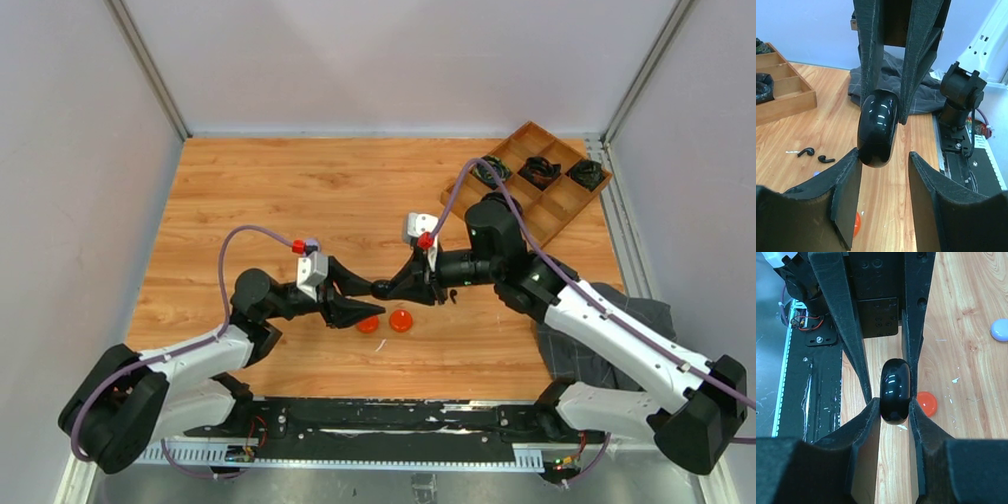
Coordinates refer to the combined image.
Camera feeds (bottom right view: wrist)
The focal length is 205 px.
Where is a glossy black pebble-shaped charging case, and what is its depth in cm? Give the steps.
Pixel: (896, 390)
Edges: (895, 358), (895, 424)
Apparent size = 424 - 358 = 66 px
Real size ≈ 4.6 cm
Depth = focal length · real size / apparent size = 205 · 4.6 / 66 = 14.3 cm
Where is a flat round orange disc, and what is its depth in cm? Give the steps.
Pixel: (927, 404)
Edges: (922, 391), (934, 414)
Apparent size = √((934 - 922)² + (414 - 391)²) = 26 px
Real size ≈ 4.7 cm
Depth = focal length · real size / apparent size = 205 · 4.7 / 26 = 37.1 cm
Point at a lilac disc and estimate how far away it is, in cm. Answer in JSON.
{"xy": [1004, 330], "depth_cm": 41.1}
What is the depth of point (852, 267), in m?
0.143
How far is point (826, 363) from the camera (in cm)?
42.6
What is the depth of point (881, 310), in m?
0.184
